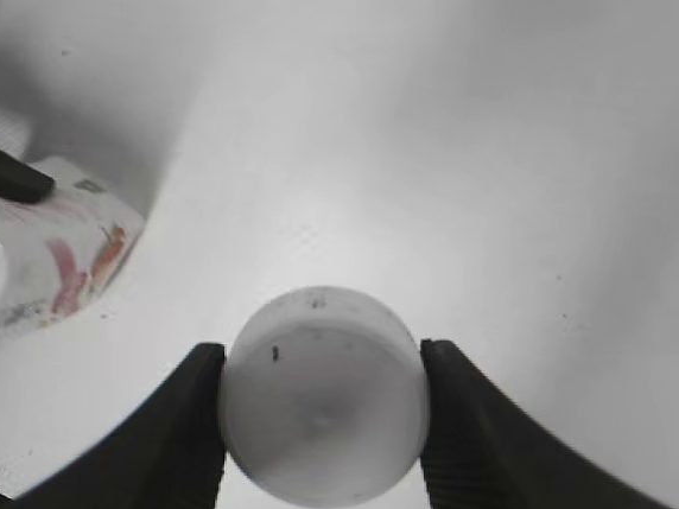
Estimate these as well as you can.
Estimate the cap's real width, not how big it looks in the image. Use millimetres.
37 millimetres.
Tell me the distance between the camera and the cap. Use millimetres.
99 millimetres.
